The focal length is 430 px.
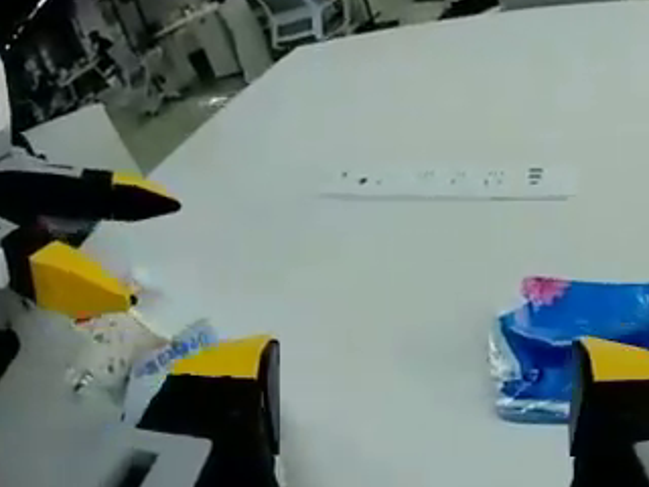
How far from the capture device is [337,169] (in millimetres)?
542

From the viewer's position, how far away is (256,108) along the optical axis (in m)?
0.846

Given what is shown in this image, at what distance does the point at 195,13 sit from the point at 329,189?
4.529 metres

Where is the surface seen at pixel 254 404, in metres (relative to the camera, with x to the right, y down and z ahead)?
(-0.016, 0.034, 0.085)

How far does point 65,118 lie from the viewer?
73.67 inches

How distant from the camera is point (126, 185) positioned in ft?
0.825

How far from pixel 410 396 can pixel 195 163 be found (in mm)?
604

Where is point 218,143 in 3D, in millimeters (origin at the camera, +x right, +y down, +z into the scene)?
(-206, -181, 782)

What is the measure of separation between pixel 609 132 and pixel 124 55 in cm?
524.1

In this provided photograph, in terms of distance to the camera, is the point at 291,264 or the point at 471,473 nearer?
the point at 471,473

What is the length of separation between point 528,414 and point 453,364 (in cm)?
6.9

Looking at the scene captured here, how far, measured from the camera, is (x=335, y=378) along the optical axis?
1.063 feet

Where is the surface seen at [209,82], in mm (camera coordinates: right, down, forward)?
(-1338, -1712, 4432)

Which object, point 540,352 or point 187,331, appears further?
point 187,331

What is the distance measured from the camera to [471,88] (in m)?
0.561

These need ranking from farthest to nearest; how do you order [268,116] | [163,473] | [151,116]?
[151,116] > [268,116] > [163,473]

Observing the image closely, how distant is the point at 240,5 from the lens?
3.208m

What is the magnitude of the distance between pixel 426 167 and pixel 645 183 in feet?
0.792

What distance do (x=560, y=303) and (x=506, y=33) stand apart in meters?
0.618

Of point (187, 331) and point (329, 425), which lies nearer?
point (329, 425)

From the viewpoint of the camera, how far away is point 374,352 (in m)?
0.327

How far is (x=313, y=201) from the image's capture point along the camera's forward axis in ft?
1.676

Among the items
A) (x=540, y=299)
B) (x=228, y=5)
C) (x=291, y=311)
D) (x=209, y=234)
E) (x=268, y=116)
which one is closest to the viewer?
(x=540, y=299)
